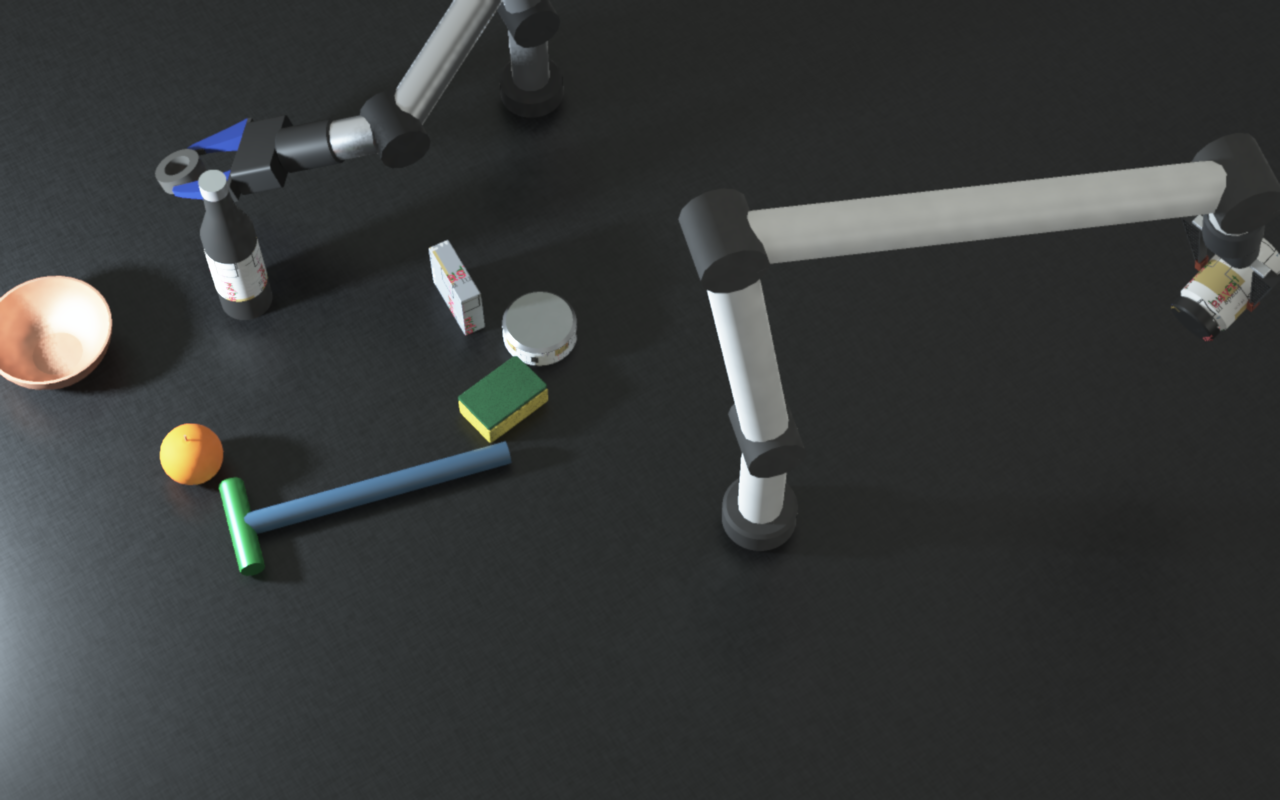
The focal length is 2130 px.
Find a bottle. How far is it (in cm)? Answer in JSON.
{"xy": [232, 251], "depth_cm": 236.8}
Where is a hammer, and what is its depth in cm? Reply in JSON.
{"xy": [340, 499], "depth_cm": 233.9}
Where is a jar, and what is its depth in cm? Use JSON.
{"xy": [1219, 294], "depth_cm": 216.5}
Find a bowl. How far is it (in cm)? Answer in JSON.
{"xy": [52, 332], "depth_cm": 247.4}
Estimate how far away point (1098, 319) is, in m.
2.483
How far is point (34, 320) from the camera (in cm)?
247.1
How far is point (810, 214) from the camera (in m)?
1.856
